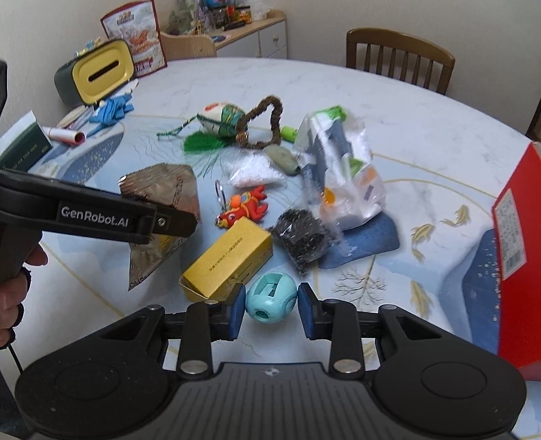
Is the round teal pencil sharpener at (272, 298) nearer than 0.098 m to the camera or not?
No
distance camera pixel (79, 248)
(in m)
About 0.245 m from the camera.
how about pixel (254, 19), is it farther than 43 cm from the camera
Yes
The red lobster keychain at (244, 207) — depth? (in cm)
I'd say 24.6 cm.
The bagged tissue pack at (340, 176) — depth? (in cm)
Estimated at 20.6 cm.
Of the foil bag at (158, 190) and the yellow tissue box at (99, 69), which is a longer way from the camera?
The yellow tissue box is further away.
